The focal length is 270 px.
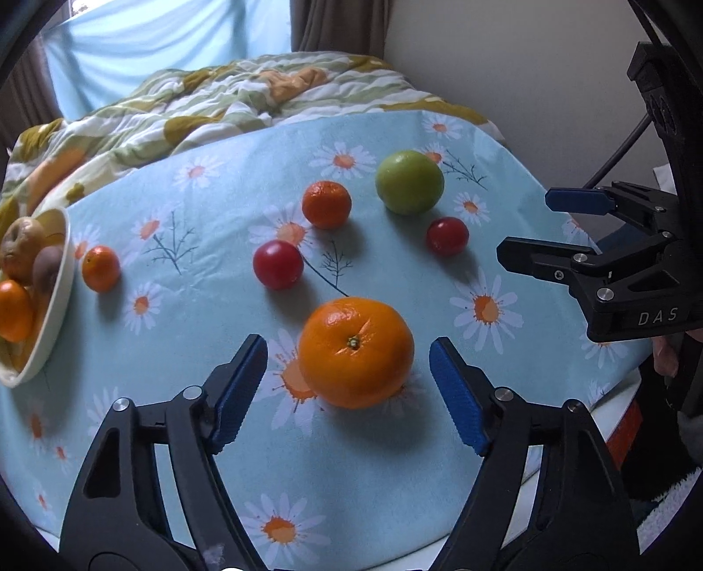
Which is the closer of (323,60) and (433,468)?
(433,468)

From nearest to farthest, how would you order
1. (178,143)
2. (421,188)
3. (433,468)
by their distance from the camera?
(433,468) → (421,188) → (178,143)

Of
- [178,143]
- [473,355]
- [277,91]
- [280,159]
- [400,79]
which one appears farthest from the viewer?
[400,79]

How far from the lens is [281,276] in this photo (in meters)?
0.160

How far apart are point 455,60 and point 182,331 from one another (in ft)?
3.438

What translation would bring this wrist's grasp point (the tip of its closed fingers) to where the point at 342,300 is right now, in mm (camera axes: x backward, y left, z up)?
(-5, 3, 19)

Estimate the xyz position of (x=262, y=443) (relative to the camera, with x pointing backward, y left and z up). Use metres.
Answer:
(-0.126, 0.050, -0.100)

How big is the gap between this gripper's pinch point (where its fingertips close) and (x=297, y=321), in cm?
4.8

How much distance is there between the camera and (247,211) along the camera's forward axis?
20.6 centimetres

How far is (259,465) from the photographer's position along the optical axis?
4.66 inches

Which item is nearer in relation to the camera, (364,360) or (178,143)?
(364,360)

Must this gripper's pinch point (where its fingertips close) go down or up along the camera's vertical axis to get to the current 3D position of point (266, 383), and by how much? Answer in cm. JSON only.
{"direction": "down", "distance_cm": 3.3}

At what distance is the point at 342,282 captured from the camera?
0.598ft

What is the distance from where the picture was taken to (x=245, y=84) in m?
0.571

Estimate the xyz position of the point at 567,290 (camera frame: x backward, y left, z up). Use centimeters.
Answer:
(-19.4, -20.4, -2.0)

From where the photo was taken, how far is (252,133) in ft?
0.869

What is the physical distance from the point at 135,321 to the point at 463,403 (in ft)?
0.682

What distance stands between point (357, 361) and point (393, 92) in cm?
77.2

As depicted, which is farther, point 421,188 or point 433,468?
point 421,188

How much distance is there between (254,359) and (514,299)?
19.0 cm

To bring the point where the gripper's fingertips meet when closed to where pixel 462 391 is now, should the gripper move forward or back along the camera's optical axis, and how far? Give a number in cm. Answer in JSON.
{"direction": "back", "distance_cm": 5.4}

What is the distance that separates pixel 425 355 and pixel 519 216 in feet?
0.582

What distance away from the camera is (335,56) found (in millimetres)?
861

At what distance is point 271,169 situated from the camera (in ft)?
0.766

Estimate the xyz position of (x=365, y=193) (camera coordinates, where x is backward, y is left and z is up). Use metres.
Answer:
(-0.226, -0.013, 0.065)

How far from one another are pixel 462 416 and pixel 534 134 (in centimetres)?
79.9

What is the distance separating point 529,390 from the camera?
5.86 inches
